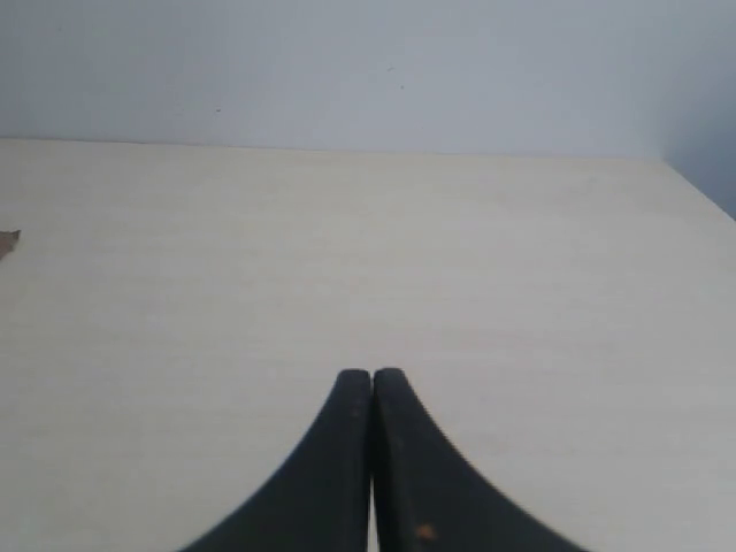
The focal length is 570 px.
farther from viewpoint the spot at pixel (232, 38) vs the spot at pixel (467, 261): The spot at pixel (232, 38)
